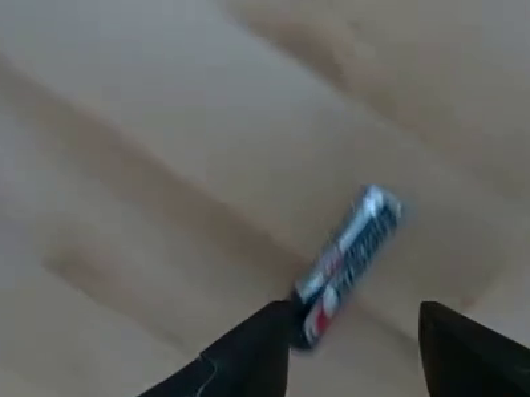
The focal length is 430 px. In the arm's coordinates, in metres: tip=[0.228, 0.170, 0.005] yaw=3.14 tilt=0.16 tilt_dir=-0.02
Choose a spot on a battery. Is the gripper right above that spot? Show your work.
Battery: at (322, 290)
Where the gripper would land: (360, 293)
Offset right in the image: about -0.010 m
Offset up in the image: about 0.004 m
Image right, in the arm's axes = (cos(yaw), sin(yaw)) = (cos(3.14), sin(3.14)) = (-1.000, 0.002)
Image up, in the arm's axes = (-sin(yaw), cos(yaw)) = (-0.002, -1.000)
Move = offset right * image right + offset up * image up = -0.010 * (-1.000, 0.002) + 0.004 * (-0.002, -1.000) = (0.010, -0.004) m
Target = tip + move = (0.228, 0.170) + (0.010, -0.004) = (0.238, 0.166) m
Distance to move = sqrt(0.010^2 + (-0.004)^2) = 0.011 m
Lined up (within 0.02 m)? 0.011 < 0.02, so yes
